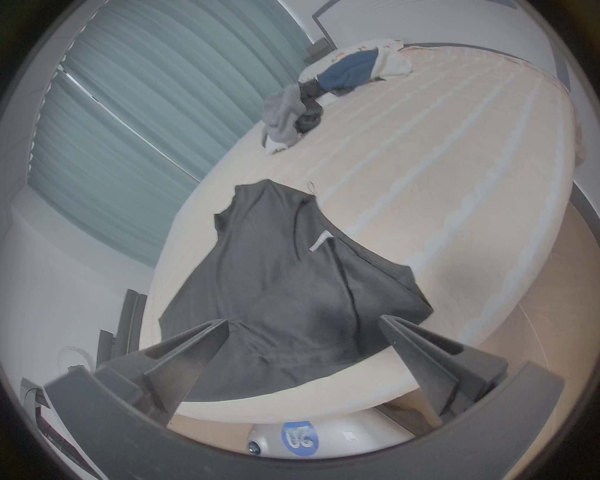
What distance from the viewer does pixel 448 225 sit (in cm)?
11.9

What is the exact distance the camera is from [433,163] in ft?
0.497

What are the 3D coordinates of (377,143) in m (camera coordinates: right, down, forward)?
(0.125, -0.154, 0.220)

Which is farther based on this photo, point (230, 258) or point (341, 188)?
point (230, 258)

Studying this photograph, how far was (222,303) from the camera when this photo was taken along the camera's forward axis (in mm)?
257

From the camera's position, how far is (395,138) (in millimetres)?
203

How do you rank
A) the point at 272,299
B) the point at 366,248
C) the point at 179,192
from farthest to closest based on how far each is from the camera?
the point at 179,192 → the point at 272,299 → the point at 366,248

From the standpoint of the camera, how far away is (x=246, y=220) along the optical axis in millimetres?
329

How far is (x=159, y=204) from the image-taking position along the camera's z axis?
1.419 m

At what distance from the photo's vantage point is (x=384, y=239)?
0.156 m

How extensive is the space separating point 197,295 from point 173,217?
5.926 ft

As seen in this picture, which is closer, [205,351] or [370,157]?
[205,351]

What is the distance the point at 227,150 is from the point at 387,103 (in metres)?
1.478

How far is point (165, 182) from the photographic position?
1.294 metres

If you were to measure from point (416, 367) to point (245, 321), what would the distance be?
19.9cm

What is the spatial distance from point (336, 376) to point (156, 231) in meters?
2.377

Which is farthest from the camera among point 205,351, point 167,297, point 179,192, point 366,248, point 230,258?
point 179,192

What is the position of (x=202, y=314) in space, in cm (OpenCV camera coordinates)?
(-19.7, 15.1, 28.0)

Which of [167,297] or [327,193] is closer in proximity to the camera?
[327,193]

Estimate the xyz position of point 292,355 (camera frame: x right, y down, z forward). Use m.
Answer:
(-0.008, 0.118, 0.144)

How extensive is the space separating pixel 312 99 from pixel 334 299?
1.791ft

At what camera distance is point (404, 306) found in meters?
0.113

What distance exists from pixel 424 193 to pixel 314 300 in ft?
0.546
